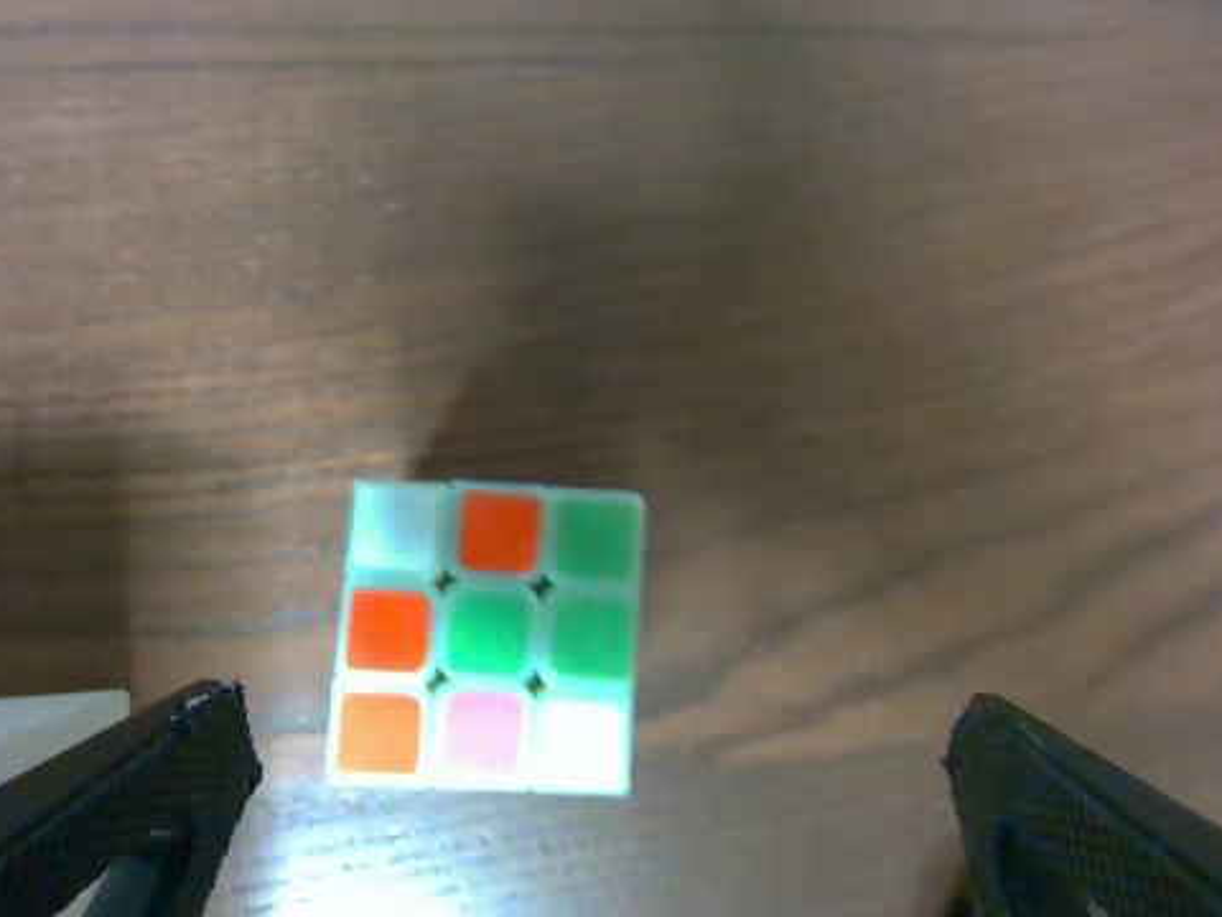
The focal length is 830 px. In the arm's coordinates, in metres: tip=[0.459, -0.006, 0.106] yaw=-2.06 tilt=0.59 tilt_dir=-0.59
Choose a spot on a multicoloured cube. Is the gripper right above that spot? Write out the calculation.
Multicoloured cube: at (492, 569)
Where the gripper would land: (567, 692)
Offset right in the picture ~ -0.014 m
Offset up in the picture ~ 0.023 m
Picture right, in the arm's axes = (cos(yaw), sin(yaw)) = (cos(-2.06), sin(-2.06)) = (-0.470, -0.883)
Picture up, in the arm's axes = (-sin(yaw), cos(yaw)) = (0.883, -0.470)
Move = offset right * picture right + offset up * picture up = -0.014 * (-0.470, -0.883) + 0.023 * (0.883, -0.470) = (0.027, 0.002) m
New position = tip + move = (0.459, -0.006) + (0.027, 0.002) = (0.486, -0.004) m
Length of the move = sqrt(0.027**2 + 0.002**2) = 0.027 m
Lined up (within 0.02 m)? 0.027 >= 0.02, so no
